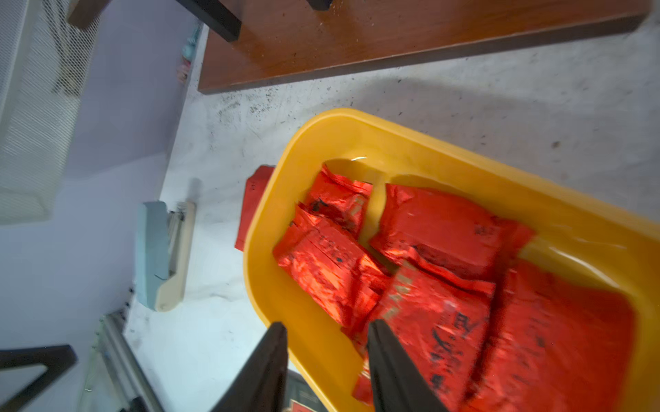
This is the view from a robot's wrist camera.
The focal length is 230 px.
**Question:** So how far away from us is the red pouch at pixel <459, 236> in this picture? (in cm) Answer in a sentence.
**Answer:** Along the camera's viewing axis, the red pouch at pixel <459, 236> is 15.2 cm out.

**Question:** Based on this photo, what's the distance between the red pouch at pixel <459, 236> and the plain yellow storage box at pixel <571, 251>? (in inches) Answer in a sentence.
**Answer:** Measured point to point, the red pouch at pixel <459, 236> and the plain yellow storage box at pixel <571, 251> are 2.4 in apart.

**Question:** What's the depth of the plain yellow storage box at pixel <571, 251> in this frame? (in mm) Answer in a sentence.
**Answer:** The plain yellow storage box at pixel <571, 251> is at a depth of 138 mm.

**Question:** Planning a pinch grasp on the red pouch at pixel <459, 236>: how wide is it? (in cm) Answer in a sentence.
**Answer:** Width-wise, the red pouch at pixel <459, 236> comes in at 4.6 cm.

